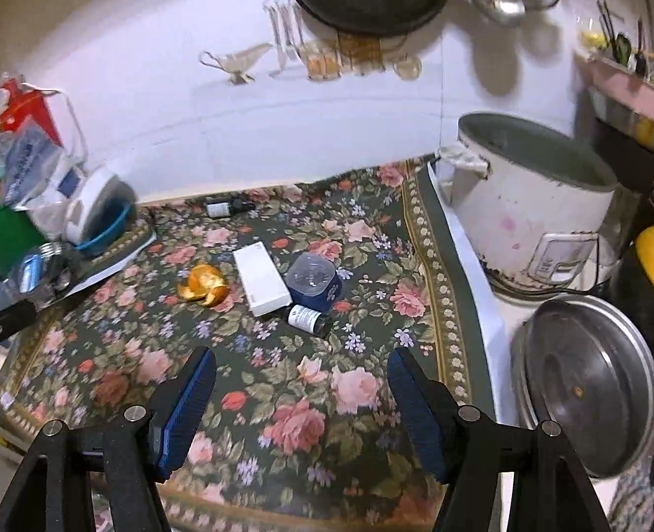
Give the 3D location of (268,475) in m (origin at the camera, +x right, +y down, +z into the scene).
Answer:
(-0.052, 0.203, 0.238)

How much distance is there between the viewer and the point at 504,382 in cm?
27.7

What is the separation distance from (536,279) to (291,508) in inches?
15.09

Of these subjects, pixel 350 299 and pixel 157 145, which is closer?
pixel 350 299

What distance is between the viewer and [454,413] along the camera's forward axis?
0.073 metres

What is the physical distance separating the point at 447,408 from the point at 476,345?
0.295 metres

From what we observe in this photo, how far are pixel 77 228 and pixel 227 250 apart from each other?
328 millimetres

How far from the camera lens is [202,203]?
597mm

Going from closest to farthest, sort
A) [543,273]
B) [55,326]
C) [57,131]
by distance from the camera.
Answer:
[543,273] < [55,326] < [57,131]

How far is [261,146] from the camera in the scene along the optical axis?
0.526 metres

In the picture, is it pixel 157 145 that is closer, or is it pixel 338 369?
pixel 338 369

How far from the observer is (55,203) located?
424 mm

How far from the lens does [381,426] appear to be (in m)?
0.271

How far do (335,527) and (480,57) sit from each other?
65.7 centimetres

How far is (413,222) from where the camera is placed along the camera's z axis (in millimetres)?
450

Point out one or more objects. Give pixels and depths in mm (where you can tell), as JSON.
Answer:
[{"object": "long white box", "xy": [261, 278], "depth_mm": 388}, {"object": "small dark bottle", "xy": [308, 321], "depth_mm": 351}, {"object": "white rice cooker", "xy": [534, 207], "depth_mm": 277}, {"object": "clear lid", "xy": [314, 279]}]

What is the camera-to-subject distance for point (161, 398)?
7.3cm

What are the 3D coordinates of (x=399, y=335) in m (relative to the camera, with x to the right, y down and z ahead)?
(0.088, 0.082, 0.350)
